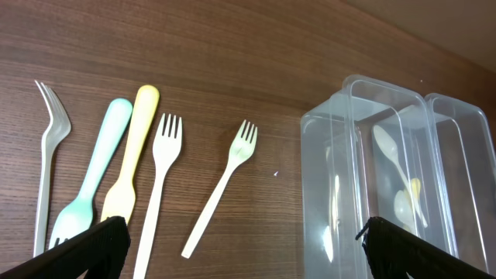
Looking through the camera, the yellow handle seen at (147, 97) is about 10 in away.
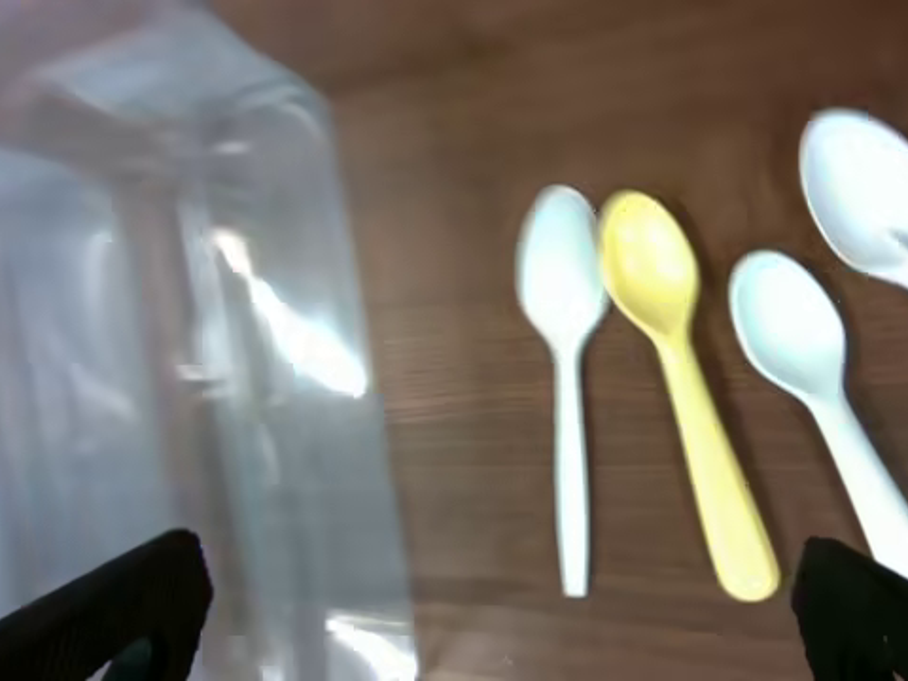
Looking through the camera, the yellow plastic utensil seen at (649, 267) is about 9 in away.
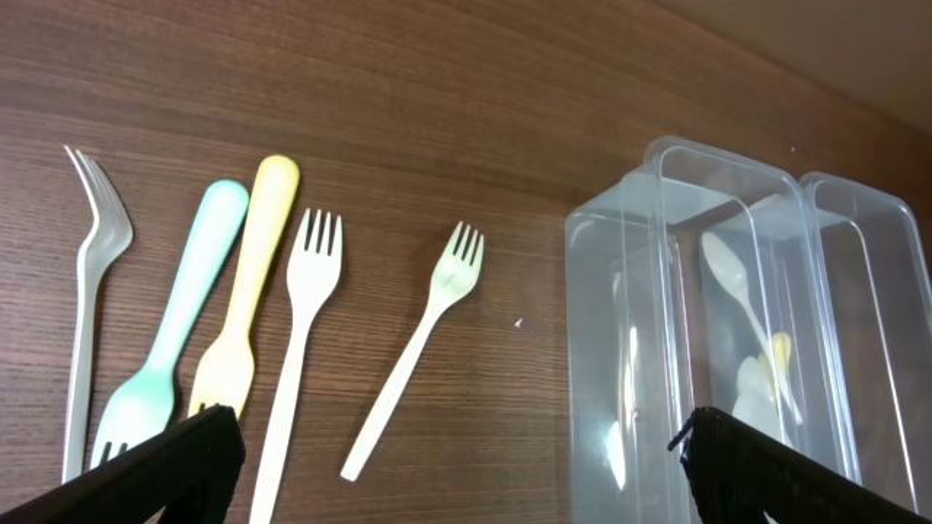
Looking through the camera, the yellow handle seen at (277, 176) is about 10 in away.
